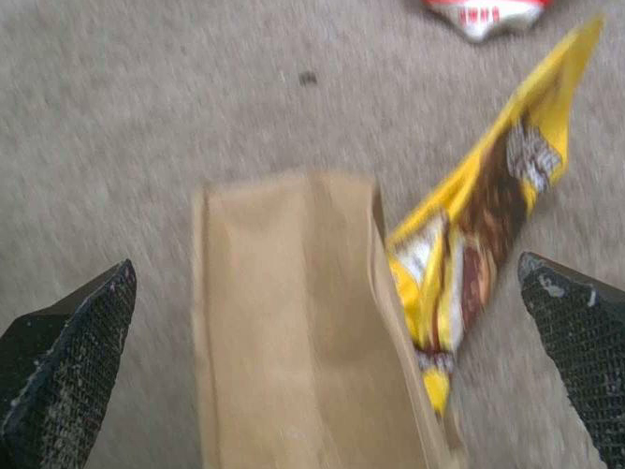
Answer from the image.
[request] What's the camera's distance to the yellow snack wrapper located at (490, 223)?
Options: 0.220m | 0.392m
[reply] 0.220m
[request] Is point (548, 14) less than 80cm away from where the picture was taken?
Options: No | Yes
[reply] Yes
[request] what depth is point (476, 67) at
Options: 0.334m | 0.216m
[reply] 0.334m
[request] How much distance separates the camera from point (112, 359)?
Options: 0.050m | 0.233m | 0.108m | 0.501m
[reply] 0.108m
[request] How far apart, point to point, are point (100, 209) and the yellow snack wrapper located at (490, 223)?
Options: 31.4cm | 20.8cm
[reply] 20.8cm
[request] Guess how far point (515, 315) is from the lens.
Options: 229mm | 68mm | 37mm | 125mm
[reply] 229mm
